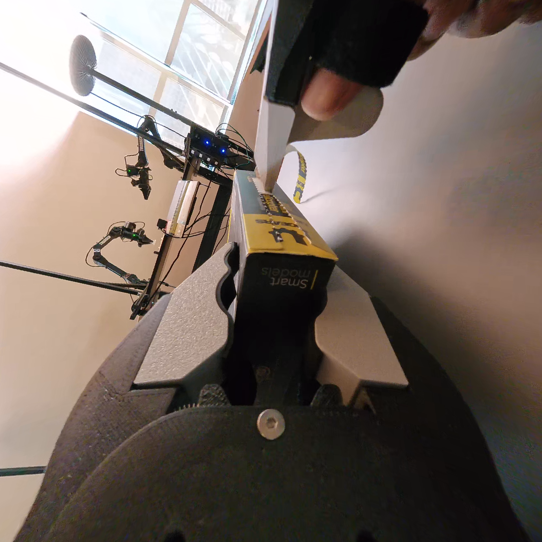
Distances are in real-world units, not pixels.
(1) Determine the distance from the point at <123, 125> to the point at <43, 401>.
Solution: A straight line from the point at <123, 125> to the point at <43, 401> would be 2.529 metres long.
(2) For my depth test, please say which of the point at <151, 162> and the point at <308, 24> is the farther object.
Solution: Given the point at <151, 162> and the point at <308, 24>, the farther one from the lens is the point at <151, 162>.
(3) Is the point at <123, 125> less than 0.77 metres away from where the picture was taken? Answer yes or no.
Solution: No.
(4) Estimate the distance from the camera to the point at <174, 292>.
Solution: The estimated depth of the point at <174, 292> from the camera is 0.094 metres.
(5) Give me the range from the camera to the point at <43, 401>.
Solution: The point at <43, 401> lies at roughly 2.095 metres from the camera.
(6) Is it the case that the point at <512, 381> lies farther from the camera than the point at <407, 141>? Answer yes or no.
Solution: No.
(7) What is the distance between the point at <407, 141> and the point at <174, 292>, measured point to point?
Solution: Straight-line distance, the point at <407, 141> to the point at <174, 292>: 0.170 metres.
